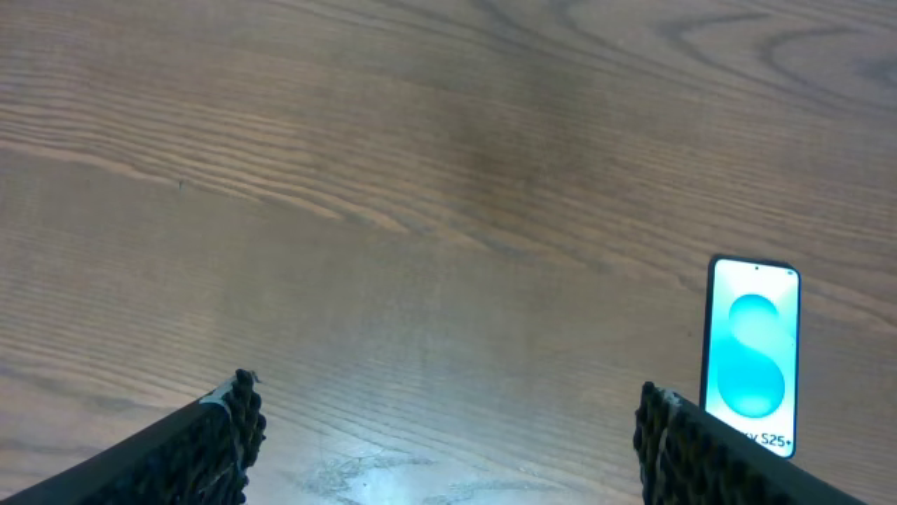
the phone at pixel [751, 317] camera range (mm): 380
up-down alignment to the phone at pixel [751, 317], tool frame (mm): 144 down
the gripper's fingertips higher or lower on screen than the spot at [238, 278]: lower
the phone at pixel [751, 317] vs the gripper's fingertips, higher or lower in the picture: higher
